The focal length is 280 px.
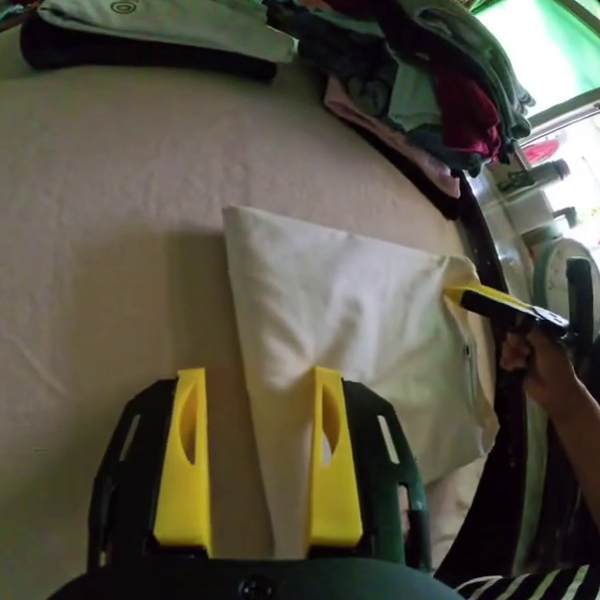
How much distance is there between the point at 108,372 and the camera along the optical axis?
0.108 m

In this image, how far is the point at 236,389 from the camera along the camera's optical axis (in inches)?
5.64

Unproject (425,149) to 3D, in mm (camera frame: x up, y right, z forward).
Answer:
(222, 181, 363)

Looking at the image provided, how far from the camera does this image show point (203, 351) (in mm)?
140

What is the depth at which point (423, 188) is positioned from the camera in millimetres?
383

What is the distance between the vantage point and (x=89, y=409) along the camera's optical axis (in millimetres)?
97

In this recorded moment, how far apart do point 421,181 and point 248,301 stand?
0.356 m

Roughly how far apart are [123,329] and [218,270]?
0.209 ft

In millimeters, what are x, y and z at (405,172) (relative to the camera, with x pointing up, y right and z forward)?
(182, 148, 368)

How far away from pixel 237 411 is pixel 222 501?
51 millimetres

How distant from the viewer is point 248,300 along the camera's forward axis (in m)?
0.146

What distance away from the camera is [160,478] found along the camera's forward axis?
0.059 m

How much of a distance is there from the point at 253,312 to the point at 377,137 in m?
0.331

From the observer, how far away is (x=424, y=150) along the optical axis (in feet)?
1.195

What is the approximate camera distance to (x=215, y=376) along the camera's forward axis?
13.9 centimetres

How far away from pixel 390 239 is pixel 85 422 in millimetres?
292

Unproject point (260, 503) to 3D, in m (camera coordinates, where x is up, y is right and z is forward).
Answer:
(-0.114, -0.020, 0.128)
